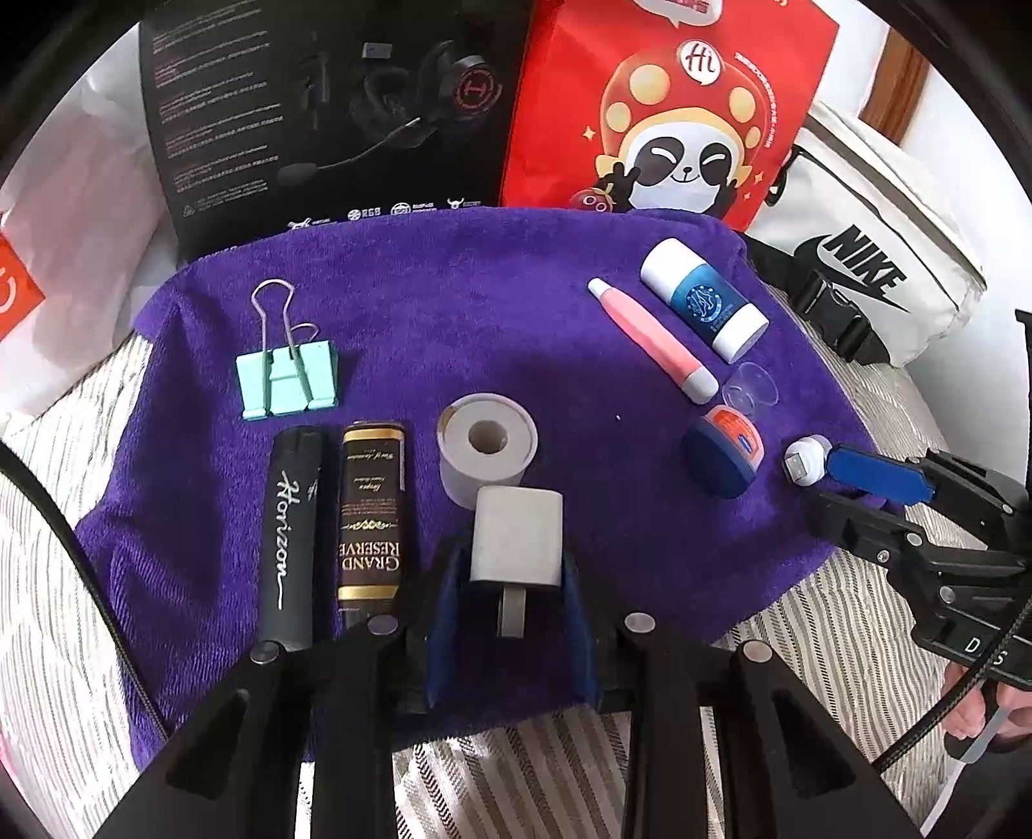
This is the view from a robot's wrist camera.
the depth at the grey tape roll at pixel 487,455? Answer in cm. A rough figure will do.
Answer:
12 cm
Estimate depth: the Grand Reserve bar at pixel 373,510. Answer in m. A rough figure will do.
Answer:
0.12 m
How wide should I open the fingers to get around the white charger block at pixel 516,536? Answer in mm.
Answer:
25 mm
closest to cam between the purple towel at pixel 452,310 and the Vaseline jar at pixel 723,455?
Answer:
the Vaseline jar
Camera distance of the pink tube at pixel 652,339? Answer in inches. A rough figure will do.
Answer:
7 in
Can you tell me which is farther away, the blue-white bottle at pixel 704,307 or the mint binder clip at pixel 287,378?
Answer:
the blue-white bottle
